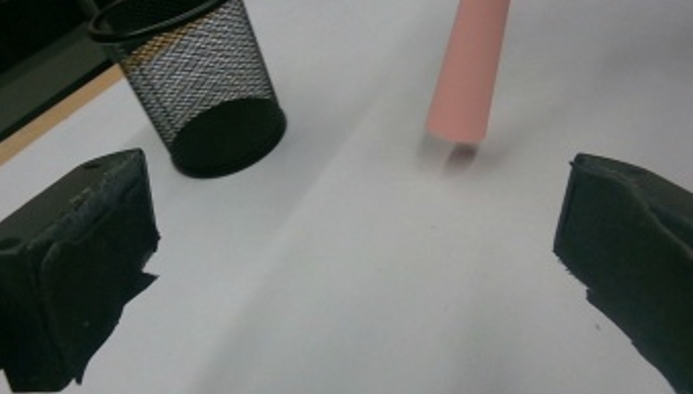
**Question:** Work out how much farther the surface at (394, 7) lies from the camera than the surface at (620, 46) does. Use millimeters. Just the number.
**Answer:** 116

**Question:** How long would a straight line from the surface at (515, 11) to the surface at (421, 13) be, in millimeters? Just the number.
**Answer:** 77

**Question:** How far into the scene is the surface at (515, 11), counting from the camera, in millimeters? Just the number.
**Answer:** 355

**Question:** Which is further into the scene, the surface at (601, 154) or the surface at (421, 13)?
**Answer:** surface at (421, 13)

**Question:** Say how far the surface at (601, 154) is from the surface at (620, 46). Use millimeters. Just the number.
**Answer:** 112

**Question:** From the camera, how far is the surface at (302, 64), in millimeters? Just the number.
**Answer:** 364

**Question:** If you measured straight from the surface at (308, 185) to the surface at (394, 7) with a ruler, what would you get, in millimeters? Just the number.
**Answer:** 237

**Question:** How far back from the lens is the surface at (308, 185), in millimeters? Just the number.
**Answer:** 255

